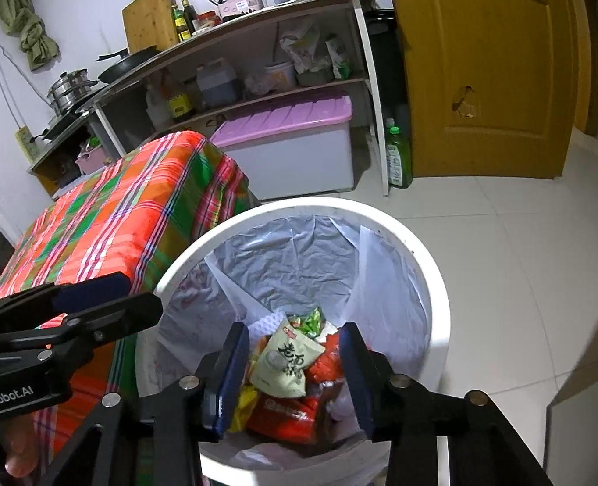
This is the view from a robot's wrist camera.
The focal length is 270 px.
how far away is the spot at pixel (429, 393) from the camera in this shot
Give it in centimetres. Looks like 6.7 centimetres.
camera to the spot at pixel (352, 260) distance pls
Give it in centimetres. Somewhere near 26.7 centimetres.
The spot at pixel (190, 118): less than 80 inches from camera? yep
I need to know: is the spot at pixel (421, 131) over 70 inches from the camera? nope
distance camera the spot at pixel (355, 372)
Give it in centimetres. Roughly 8.7 centimetres.
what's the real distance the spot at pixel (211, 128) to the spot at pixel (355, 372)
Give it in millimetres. I'd say 1327 millimetres.
